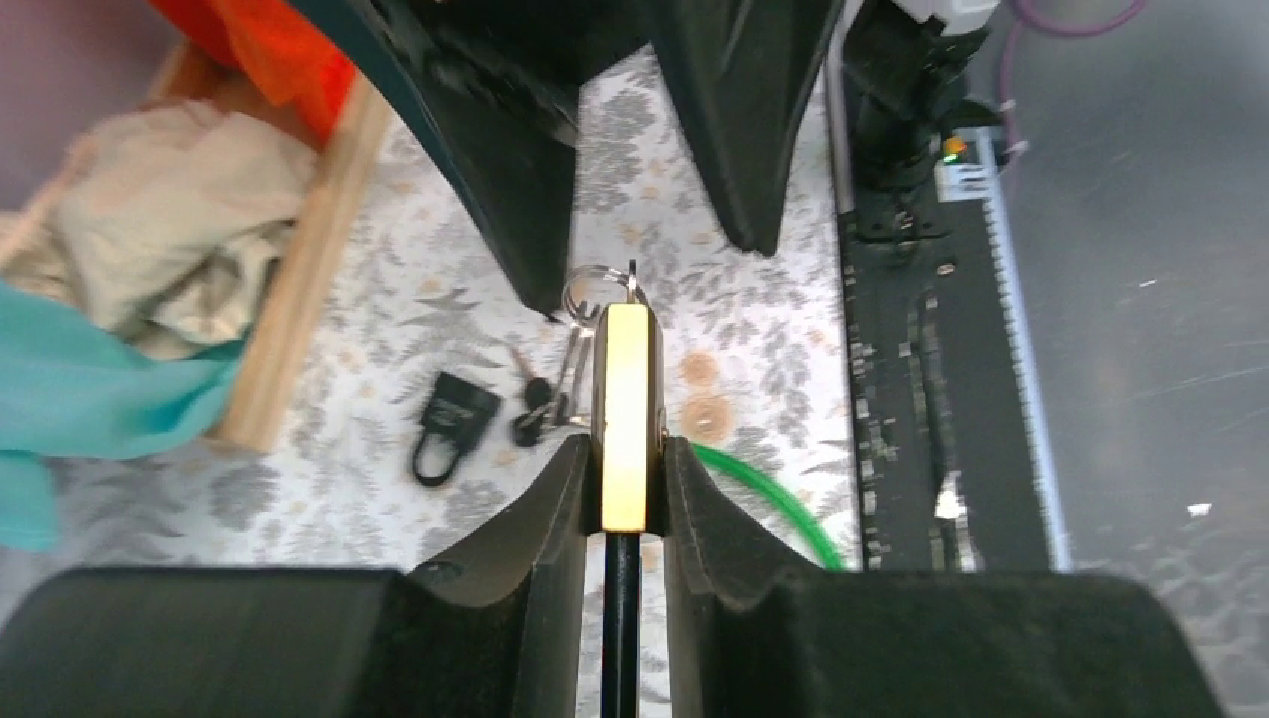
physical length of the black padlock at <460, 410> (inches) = 3.4
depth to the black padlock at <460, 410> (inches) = 19.9
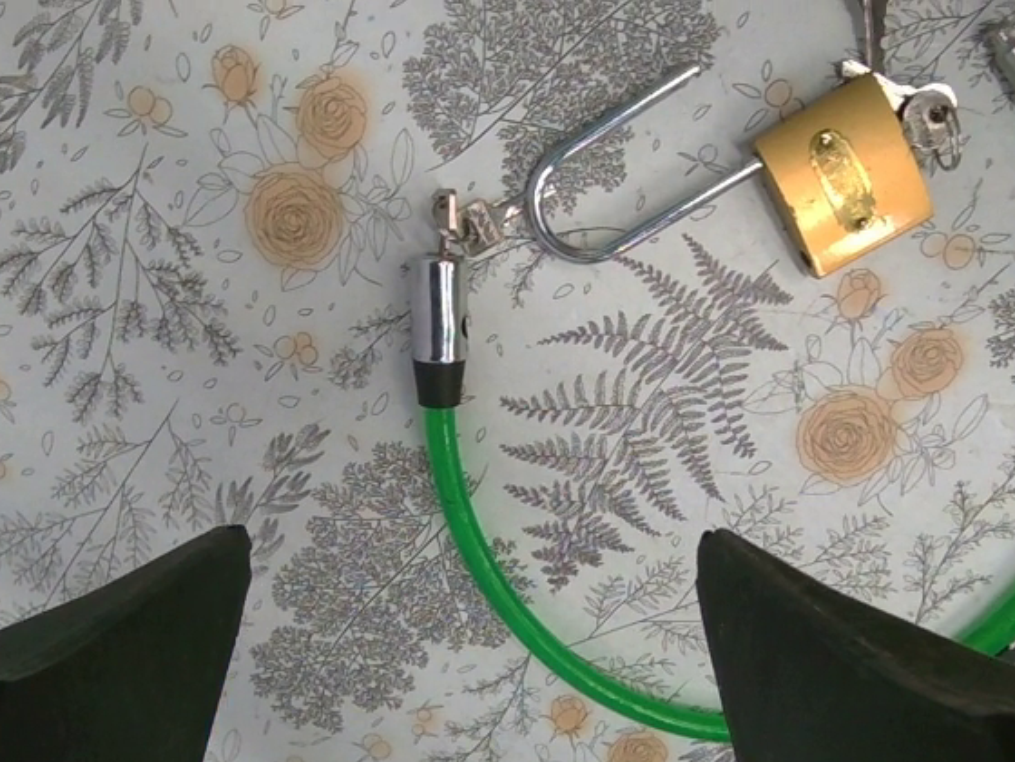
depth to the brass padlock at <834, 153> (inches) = 10.7
